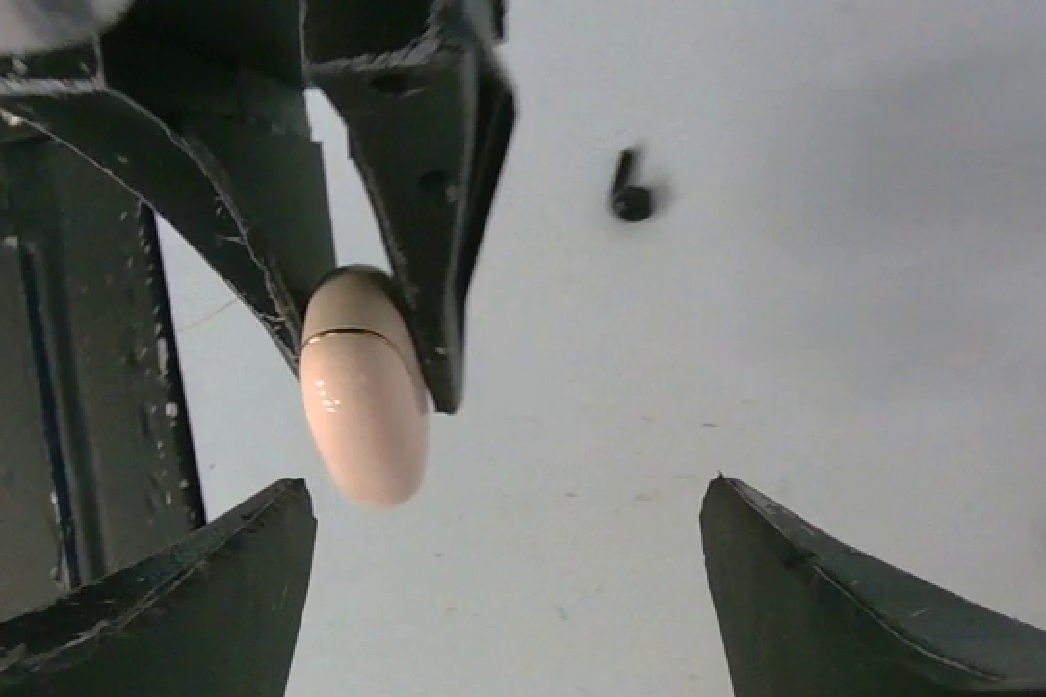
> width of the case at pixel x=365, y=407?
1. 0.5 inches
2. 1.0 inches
2.
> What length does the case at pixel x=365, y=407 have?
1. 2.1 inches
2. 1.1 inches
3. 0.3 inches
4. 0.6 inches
1.
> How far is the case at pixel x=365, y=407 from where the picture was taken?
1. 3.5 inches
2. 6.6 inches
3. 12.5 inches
2.
